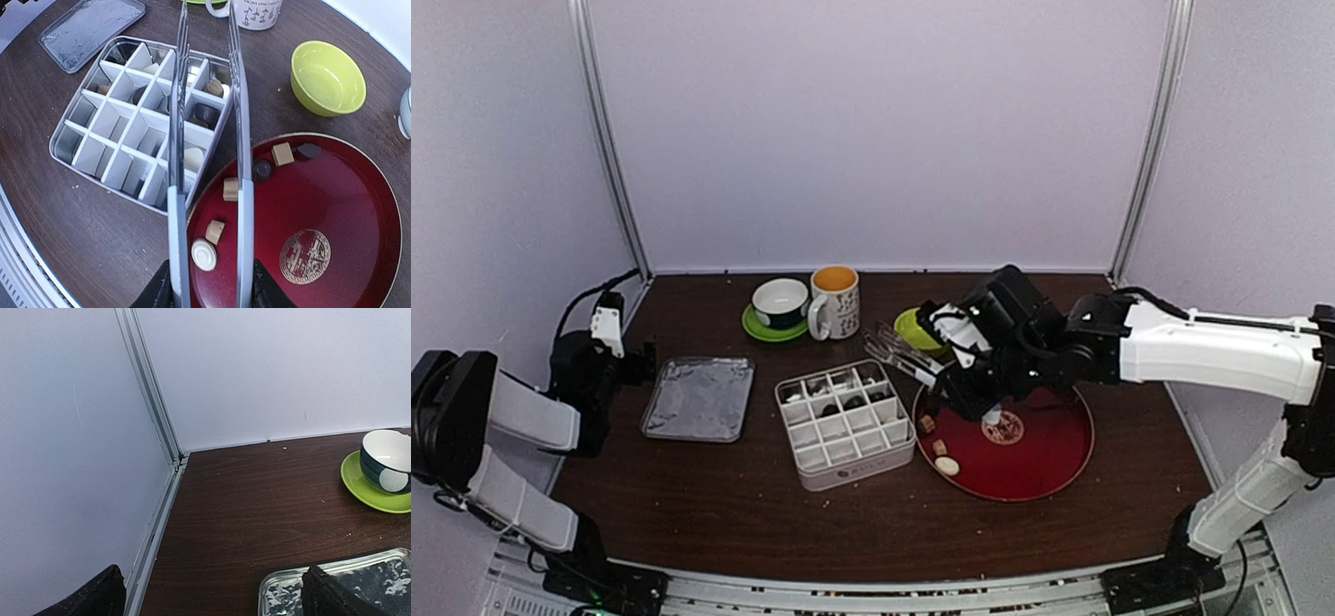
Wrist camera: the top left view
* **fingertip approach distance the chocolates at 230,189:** 130 millimeters.
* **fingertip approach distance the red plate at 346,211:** 126 millimeters.
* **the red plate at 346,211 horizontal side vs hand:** Right.
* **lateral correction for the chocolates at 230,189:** Right.
